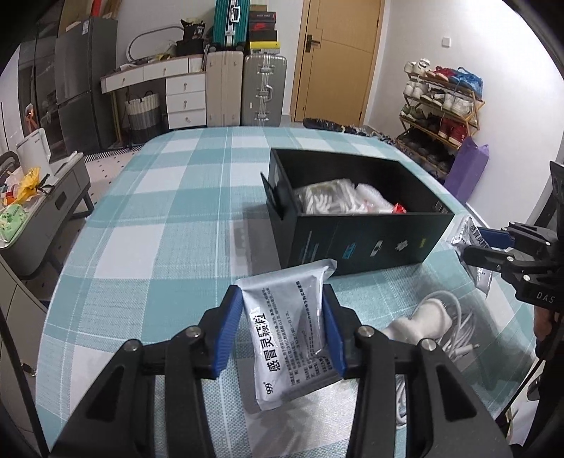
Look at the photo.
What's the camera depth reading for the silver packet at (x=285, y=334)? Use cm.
11.0 cm
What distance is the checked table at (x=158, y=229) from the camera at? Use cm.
21.5 cm
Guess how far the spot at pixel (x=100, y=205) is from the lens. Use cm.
23.2 cm
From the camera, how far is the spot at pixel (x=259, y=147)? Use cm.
41.1 cm
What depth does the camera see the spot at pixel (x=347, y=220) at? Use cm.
14.7 cm
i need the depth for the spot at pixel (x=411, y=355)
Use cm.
6.4 cm
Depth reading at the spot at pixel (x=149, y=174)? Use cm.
30.3 cm
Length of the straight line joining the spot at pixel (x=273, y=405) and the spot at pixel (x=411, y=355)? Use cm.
7.5 cm
